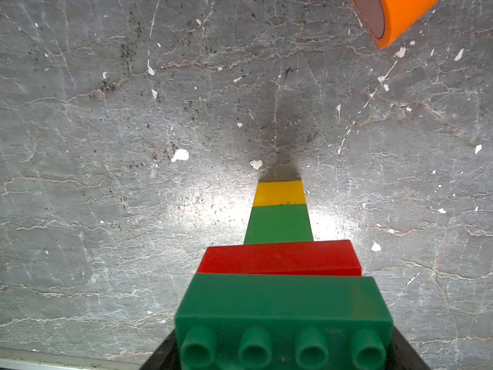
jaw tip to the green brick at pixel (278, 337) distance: 2.3 centimeters
